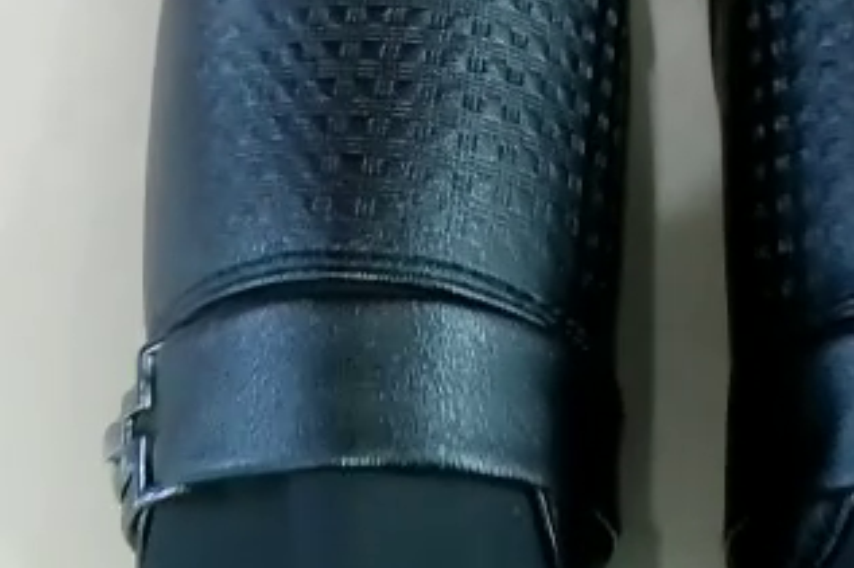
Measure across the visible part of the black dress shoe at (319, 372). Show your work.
Actual size ≈ 6.8 cm
Opposite edges: (137, 368), (614, 381)
Size in the image = sqrt((614 - 137)^2 + (381 - 368)^2) = 477 px
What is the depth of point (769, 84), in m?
0.142
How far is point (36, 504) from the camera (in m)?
0.225
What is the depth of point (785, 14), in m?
0.137
